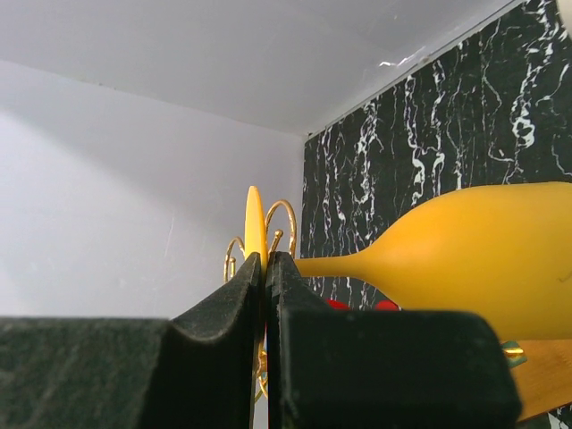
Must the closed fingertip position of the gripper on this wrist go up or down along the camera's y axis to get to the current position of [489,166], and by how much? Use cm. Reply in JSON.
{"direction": "up", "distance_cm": 8.6}

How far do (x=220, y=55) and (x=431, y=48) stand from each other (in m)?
0.380

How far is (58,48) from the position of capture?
65.7cm

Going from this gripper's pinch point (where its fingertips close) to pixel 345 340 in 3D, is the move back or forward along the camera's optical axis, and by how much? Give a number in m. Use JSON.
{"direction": "back", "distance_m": 0.117}

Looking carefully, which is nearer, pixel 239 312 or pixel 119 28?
pixel 239 312

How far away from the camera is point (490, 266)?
0.145 metres

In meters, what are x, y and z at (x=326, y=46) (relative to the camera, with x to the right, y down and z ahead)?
(0.071, -0.306, 0.624)

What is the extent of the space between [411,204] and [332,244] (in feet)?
0.778

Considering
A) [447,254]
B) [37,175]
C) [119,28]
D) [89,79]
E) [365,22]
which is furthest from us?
[89,79]

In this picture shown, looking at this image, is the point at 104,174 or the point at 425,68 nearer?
the point at 425,68

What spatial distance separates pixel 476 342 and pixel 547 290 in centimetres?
14.3

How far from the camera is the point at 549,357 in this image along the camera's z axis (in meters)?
0.360

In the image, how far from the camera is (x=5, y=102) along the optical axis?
2.247 feet

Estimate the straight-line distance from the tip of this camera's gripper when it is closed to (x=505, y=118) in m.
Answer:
0.453

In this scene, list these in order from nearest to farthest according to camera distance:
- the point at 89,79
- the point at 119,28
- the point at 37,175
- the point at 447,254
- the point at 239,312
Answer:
the point at 239,312, the point at 447,254, the point at 119,28, the point at 37,175, the point at 89,79

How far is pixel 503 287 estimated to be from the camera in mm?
145

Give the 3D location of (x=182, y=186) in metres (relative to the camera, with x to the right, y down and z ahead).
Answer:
(-0.243, -0.074, 0.821)

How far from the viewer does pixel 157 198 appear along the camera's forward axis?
793mm

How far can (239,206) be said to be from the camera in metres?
0.880

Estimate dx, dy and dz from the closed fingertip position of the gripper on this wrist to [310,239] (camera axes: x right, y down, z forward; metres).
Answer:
(0.067, 0.037, 0.714)

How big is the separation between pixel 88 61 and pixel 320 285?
0.670 metres

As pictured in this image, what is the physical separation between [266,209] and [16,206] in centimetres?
52.8

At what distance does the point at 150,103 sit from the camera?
810 millimetres

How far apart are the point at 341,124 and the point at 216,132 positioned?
30.8 centimetres

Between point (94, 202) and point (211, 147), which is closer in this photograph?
point (94, 202)

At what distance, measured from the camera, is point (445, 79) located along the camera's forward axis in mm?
557

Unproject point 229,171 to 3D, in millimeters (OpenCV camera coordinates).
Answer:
(-143, -116, 878)
